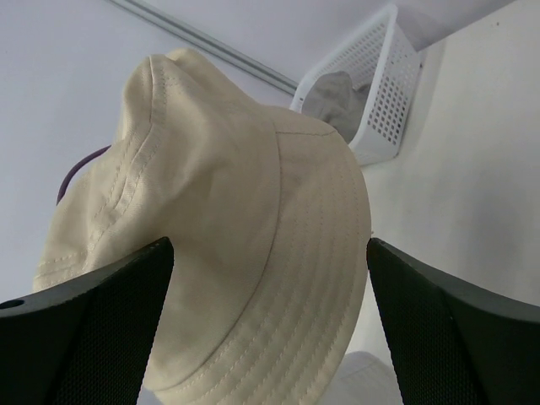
* **the spot at pixel <150, 319> depth estimate:** 12.2 centimetres
* **distance camera to the spot at pixel <512, 247>:** 33.0 centimetres
* **the spot at pixel <362, 96> depth (from camera):** 55.1 centimetres
* **the spot at pixel <26, 101> range from camera:** 67.3 centimetres
* **distance between the spot at pixel <462, 166> and the spot at pixel <362, 96>:** 20.9 centimetres
* **estimated depth of the spot at pixel <325, 223>:** 18.2 centimetres
* **the spot at pixel <251, 83> distance from lens:** 87.3 centimetres
